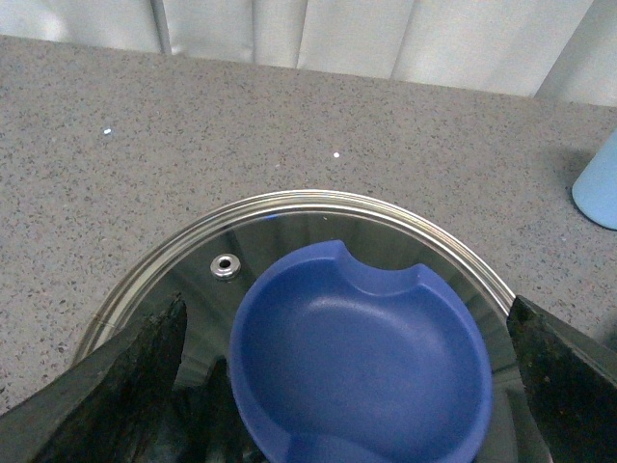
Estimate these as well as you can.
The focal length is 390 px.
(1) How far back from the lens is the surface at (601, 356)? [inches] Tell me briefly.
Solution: The camera is separated from the surface at (601, 356) by 3.0 inches.
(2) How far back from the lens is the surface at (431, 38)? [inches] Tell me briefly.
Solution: The camera is separated from the surface at (431, 38) by 14.3 inches.
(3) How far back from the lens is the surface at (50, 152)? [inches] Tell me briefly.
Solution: The camera is separated from the surface at (50, 152) by 11.0 inches.
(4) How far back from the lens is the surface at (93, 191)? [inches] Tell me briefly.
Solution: The camera is separated from the surface at (93, 191) by 10.4 inches.
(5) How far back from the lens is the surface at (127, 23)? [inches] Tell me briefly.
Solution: The camera is separated from the surface at (127, 23) by 13.6 inches.
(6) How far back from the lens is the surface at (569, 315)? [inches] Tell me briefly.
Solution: The camera is separated from the surface at (569, 315) by 10.1 inches.
